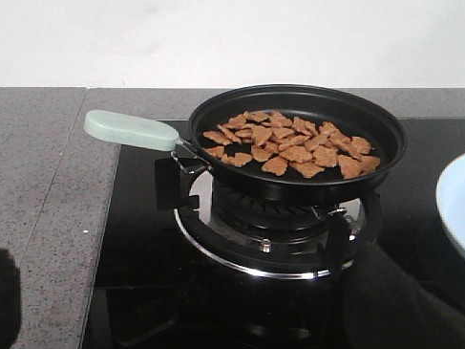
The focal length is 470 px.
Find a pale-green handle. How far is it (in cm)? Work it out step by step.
Position in the image: (108, 126)
Opposite edges: (85, 122), (177, 139)
Span in pixels = sqrt((177 - 85)**2 + (139 - 122)**2) = 94 px
Actual span ~ 6.2 cm
Distance = focal length * actual span / span in pixels = 470 * 6.2 / 94 = 31.0 cm
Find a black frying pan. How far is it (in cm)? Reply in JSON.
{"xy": [354, 115], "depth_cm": 40.9}
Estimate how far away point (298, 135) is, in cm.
38.9
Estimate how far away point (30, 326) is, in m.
0.319
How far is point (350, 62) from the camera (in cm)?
63.4
